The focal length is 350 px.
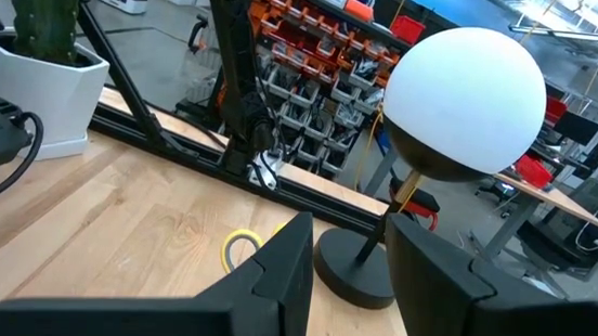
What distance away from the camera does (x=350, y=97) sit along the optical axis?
215.2 cm

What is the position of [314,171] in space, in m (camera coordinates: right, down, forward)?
(0.108, 0.025, 2.346)

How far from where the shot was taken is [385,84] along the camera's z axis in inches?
85.26

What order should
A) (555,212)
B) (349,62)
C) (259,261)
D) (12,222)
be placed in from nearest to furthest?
1. (259,261)
2. (12,222)
3. (349,62)
4. (555,212)

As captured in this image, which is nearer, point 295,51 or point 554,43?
point 295,51

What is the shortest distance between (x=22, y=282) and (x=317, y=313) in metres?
0.323

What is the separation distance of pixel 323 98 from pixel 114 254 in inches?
76.77

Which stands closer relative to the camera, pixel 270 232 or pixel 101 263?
pixel 101 263

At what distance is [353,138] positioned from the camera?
228.3cm

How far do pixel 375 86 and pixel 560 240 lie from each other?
199.6 cm

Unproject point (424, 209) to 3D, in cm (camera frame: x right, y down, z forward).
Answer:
(89.3, 29.7, 244.8)

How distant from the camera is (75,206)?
44.9cm

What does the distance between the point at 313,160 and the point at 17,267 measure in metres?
1.997

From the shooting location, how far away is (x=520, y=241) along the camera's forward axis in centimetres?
280.5

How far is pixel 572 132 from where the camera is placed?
346.1 centimetres

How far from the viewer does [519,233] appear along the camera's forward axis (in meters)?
2.814

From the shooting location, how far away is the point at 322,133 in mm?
2241

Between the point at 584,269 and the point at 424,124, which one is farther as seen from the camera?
the point at 584,269

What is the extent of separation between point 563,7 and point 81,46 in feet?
17.106

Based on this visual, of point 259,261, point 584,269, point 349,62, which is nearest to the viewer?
point 259,261

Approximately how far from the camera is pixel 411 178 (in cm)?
49.6

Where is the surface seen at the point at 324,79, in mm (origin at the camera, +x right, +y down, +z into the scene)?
(159, -545, 2147)

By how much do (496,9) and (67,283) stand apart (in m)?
5.172
